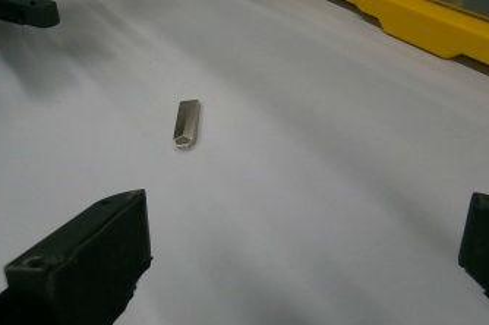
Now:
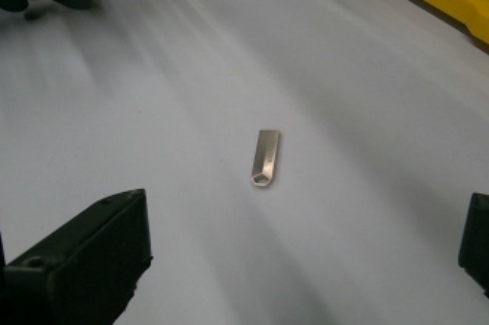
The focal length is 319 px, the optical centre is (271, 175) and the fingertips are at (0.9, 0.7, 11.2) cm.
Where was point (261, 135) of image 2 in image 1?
[182, 106]
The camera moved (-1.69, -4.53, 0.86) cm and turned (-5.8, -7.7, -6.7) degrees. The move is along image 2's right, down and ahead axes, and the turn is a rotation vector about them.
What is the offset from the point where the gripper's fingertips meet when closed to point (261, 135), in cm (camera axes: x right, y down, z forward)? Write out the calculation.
Match in image 1: (182, 106)
Lens distortion: small
Without the rotation = (182, 106) rotated by (5.8, 7.7, 6.7) degrees = (235, 66)
Disparity in y = 66 - 135 = -69 px
Pixels from centre = 66 - 175 = -109 px
Depth = (focal length * move down - pixels from centre * move ahead) / disparity = (319 * (-4.53) - (-109) * 0.86) / (-69) = (-1445.07 - (-93.74)) / (-69) = -1351.33 / (-69) = 19.6 cm
Right of the camera = (x - centre x) * depth / focal length = (261 - 271) * 19.6 / 319 = -0.6 cm
Down from the camera = (y - centre y) * depth / focal length = (135 - 175) * 19.6 / 319 = -2.5 cm
Offset = (right, down, depth) - fingertips = (-0.6, -2.5, 19.6) - (0.9, 0.7, 11.2) = (-1.5, -3.2, 8.4) cm
Between the fingers? no
